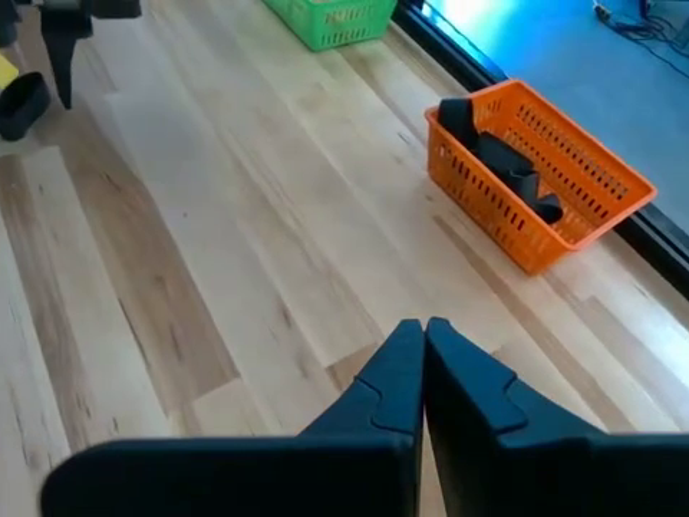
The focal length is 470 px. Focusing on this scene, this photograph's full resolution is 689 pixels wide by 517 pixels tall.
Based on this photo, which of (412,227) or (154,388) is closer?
(154,388)

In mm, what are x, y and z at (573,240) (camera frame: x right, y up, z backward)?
(184, 14, -360)

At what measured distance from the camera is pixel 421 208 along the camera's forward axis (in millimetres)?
366

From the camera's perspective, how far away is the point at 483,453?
61 mm

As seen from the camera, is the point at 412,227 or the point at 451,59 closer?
the point at 412,227

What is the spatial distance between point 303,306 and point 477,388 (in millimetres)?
240

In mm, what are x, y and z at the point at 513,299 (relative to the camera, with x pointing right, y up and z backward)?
(121, -29, -326)

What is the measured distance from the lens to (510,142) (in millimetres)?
410

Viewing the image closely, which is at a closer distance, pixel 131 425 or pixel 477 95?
pixel 131 425

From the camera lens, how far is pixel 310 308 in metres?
0.304

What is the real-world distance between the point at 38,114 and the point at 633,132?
224.4cm

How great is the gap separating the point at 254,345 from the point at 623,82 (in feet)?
8.411

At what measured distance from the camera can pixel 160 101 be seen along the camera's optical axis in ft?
1.323

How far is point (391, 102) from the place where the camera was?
17.43 inches

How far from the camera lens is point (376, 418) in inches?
2.39

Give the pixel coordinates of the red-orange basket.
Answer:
(546, 164)

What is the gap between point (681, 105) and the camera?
2145 millimetres

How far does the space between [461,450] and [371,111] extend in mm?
396
